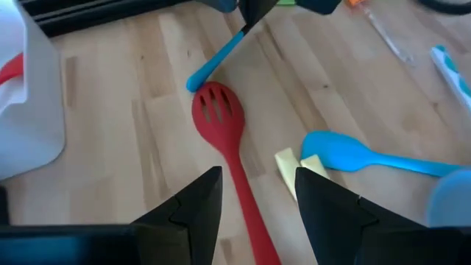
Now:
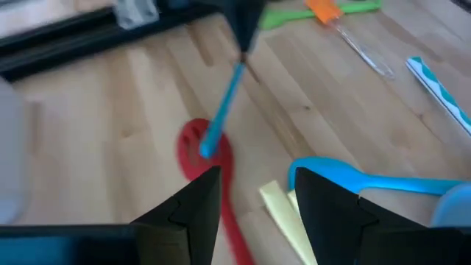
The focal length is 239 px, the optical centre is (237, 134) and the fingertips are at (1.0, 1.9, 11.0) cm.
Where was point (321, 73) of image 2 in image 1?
[344, 55]
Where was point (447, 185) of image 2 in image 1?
[448, 168]
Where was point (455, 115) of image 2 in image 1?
[468, 106]
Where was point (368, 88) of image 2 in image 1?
[387, 73]
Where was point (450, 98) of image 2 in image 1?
[466, 89]
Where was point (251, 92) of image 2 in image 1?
[274, 66]
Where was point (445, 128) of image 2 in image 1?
[457, 117]
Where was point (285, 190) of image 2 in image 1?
[299, 159]
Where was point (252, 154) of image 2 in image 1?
[267, 121]
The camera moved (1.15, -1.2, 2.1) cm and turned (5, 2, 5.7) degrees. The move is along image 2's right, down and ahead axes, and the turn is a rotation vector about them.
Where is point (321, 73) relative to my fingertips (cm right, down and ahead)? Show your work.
In image 1: (344, 55)
Lens distortion: small
Without the rotation = (344, 55) rotated by (-5, -2, -5.7) degrees = (325, 69)
Disparity in x = 325 - 321 = 4 px, too small to triangulate
Estimated depth ≈ 28.7 cm
Right of the camera = (x - centre x) · depth / focal length = (321 - 237) · 28.7 / 239 = 10.1 cm
Down from the camera = (y - centre y) · depth / focal length = (73 - 134) · 28.7 / 239 = -7.3 cm
Offset = (right, down, depth) - fingertips = (10.1, -7.3, 28.7) - (1.0, 1.9, 11.0) = (9.1, -9.2, 17.7) cm
If I closed now, would that point be between the fingertips? no
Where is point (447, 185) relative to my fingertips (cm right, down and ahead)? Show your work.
In image 1: (448, 168)
Lens distortion: small
Without the rotation = (448, 168) rotated by (-5, -2, -5.7) degrees = (439, 168)
Disparity in y = 168 - 185 = -17 px
Pixels from centre = 168 - 134 = 34 px
Depth = (focal length · move down - pixels from centre · move ahead) / disparity = (239 · (-1.2) - 34 · 2.1) / (-17) = (-286.8 - 71.4) / (-17) = -358.2 / (-17) = 21.1 cm
Right of the camera ≈ 18.8 cm
Down from the camera ≈ 4.5 cm
Offset = (right, down, depth) - fingertips = (18.8, 4.5, 21.1) - (1.0, 1.9, 11.0) = (17.8, 2.6, 10.1) cm
If I closed now, would that point be between the fingertips? no
